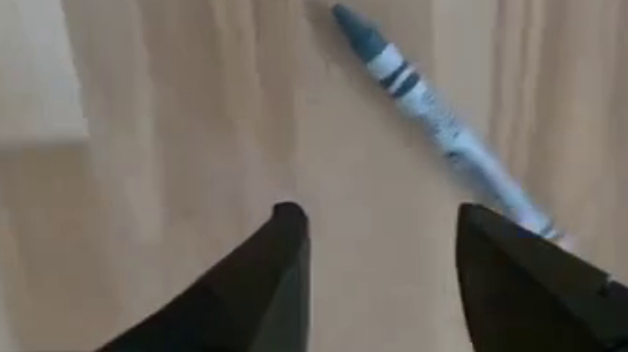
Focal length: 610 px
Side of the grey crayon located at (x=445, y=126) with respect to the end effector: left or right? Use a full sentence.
In the photo, the grey crayon located at (x=445, y=126) is found to the right of the gripper.

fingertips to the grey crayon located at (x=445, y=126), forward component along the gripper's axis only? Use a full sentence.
For the fingertips to be even with the grey crayon located at (x=445, y=126), the arm must advance 2.1in.

